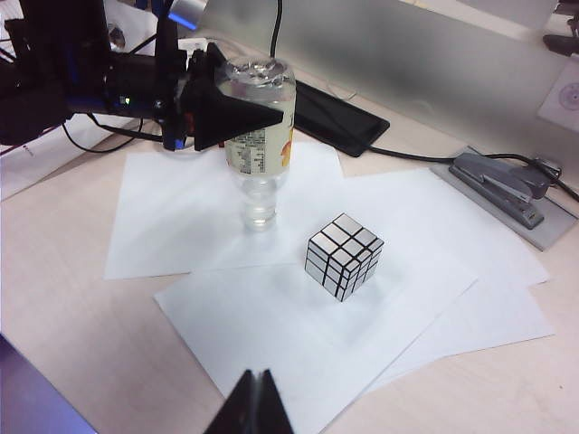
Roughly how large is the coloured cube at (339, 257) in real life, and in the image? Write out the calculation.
Real size ~ 7.7 cm
Edge pixels: (318, 281), (366, 229)
Size in the image = sqrt((366 - 318)**2 + (281 - 229)**2) = 71 px
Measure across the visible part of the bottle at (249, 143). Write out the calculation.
Real size ~ 6.2 cm
Edge pixels: (226, 147), (291, 138)
Size in the image = sqrt((291 - 226)**2 + (147 - 138)**2) = 66 px
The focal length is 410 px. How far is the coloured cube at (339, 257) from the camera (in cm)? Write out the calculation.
Distance from the camera = focal length * real size / size in the image = 410 * 7.7 / 71 = 44.5 cm
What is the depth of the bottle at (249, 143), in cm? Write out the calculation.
Distance from the camera = focal length * real size / size in the image = 410 * 6.2 / 66 = 38.5 cm
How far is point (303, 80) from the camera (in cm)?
74.0
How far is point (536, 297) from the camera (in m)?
0.465
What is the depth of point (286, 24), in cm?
72.6
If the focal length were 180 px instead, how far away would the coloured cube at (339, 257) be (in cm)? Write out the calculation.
Distance from the camera = focal length * real size / size in the image = 180 * 7.7 / 71 = 19.5 cm
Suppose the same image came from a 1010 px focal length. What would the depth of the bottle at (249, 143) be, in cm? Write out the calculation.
Distance from the camera = focal length * real size / size in the image = 1010 * 6.2 / 66 = 94.9 cm
